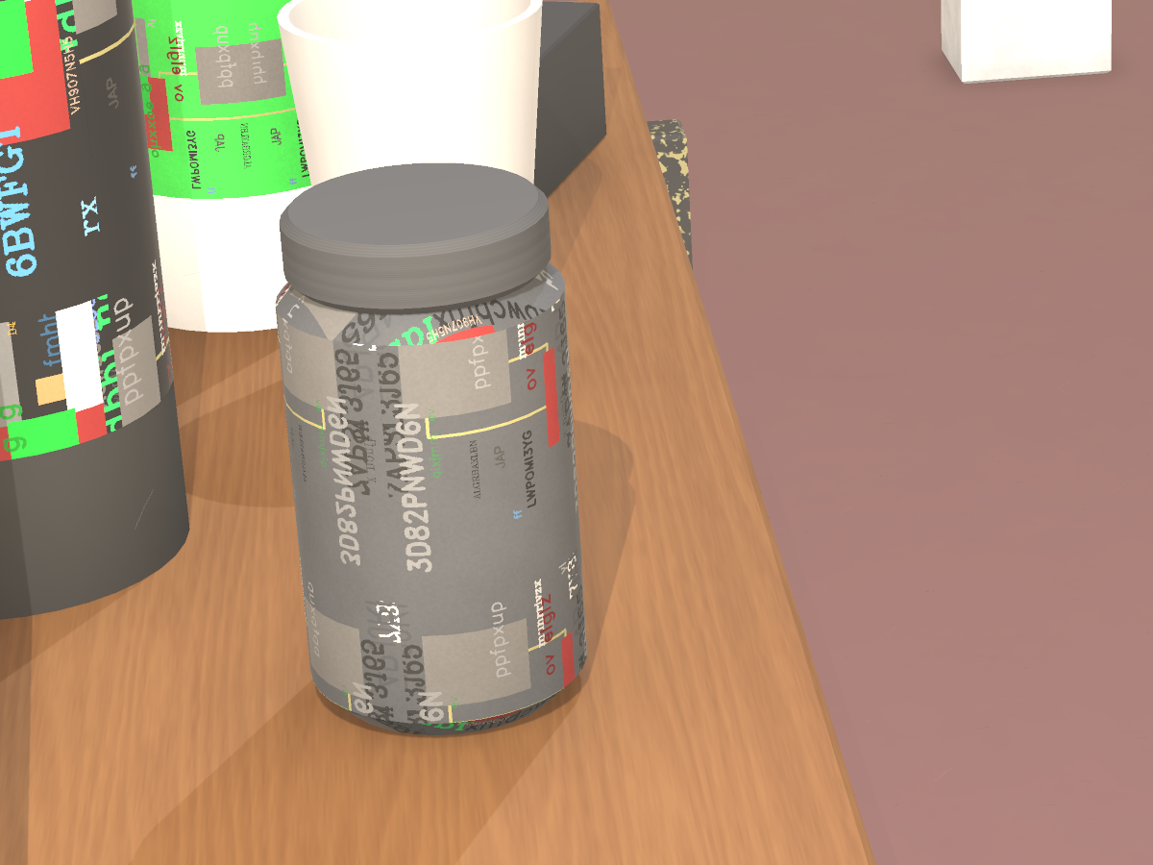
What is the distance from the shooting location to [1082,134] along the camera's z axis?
3665 millimetres

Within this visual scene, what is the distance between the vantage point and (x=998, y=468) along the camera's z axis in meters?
2.841

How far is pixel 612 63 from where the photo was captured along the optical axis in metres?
1.173

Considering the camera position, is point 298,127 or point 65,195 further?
point 298,127

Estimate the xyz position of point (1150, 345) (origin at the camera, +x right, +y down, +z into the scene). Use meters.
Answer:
(0.530, -0.080, 3.080)

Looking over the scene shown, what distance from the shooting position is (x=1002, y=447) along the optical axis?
113.46 inches

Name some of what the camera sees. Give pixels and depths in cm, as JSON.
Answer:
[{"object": "jar", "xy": [431, 446], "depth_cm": 68.3}]

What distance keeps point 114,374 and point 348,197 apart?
10.2 cm

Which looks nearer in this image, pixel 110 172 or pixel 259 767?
pixel 259 767

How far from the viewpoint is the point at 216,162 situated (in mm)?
929

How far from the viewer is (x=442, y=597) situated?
2.286ft

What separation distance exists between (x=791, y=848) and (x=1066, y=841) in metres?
1.633

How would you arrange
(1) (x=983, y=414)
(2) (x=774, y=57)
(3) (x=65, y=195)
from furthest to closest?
(2) (x=774, y=57), (1) (x=983, y=414), (3) (x=65, y=195)

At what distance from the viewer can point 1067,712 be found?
2.429 metres

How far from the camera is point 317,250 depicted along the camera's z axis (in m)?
0.677

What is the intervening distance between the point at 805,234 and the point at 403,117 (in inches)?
101.25

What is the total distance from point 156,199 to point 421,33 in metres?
0.090

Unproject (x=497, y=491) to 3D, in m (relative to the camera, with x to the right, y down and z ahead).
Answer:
(-0.016, 0.012, 0.691)
